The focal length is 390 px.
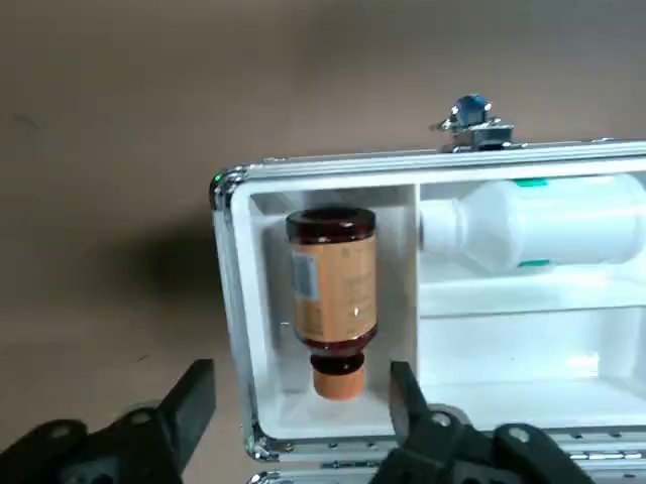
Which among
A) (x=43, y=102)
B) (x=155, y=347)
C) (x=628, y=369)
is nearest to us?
(x=628, y=369)

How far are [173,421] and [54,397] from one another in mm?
318

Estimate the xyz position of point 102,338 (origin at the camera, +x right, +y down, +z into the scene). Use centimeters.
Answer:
(-18.7, 7.7, 32.8)

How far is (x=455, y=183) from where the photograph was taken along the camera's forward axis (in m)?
0.19

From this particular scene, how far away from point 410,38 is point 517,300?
186mm

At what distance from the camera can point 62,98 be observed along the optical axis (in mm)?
280

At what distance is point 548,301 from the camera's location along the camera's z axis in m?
0.20

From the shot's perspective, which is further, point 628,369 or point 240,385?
point 628,369

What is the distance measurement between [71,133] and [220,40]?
0.428 feet

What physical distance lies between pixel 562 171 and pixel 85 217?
1.048ft

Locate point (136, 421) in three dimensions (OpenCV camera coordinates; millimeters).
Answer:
(-49, 45, 101)

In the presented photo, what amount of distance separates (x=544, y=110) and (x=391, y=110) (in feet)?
0.36

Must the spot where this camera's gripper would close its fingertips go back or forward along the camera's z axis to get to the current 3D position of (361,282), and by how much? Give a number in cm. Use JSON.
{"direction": "forward", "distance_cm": 2.8}

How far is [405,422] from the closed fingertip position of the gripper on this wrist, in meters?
0.05

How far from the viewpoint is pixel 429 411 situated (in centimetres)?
10.6

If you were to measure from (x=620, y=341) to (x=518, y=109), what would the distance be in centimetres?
16.5

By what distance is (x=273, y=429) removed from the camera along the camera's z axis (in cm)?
21.0

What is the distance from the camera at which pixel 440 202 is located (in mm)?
187

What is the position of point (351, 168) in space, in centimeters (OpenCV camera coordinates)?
(1.2, -3.5, 17.3)

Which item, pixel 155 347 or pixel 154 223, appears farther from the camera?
pixel 155 347

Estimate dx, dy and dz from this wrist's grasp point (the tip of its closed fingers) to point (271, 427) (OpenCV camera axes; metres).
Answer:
(-0.021, 0.046, 0.054)

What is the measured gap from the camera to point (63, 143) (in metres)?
0.29

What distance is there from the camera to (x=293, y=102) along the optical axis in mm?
278

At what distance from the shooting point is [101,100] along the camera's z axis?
0.28 m

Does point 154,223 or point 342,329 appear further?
point 154,223

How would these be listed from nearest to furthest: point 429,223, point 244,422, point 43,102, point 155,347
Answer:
point 429,223, point 244,422, point 43,102, point 155,347

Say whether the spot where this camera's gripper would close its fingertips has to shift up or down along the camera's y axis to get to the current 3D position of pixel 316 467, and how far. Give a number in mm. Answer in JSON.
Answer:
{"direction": "down", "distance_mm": 68}
